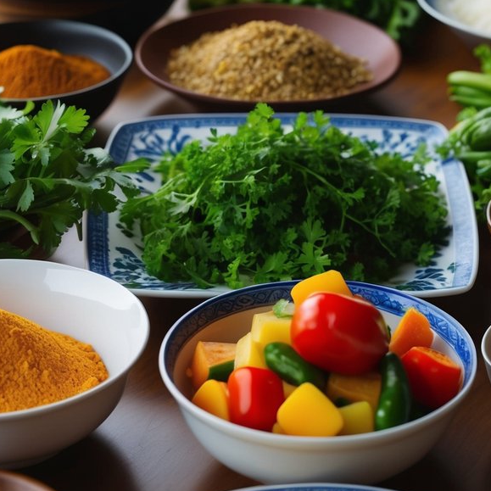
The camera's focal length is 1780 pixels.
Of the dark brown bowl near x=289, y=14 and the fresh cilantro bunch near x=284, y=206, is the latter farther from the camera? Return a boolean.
False
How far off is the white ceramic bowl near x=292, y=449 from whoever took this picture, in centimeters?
Roughly 99 centimeters.
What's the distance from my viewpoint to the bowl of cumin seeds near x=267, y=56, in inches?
Roughly 57 inches.
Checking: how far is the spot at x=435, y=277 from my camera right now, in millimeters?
Roughly 1193 millimeters.
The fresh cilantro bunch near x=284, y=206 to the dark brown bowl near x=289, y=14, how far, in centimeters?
Roughly 42 centimeters.
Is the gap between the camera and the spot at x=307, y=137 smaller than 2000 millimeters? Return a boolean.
True
